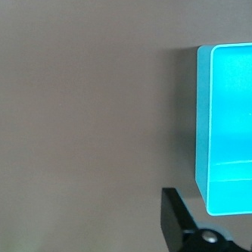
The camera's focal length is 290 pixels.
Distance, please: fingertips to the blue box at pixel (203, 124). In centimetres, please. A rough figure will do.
about 45cm
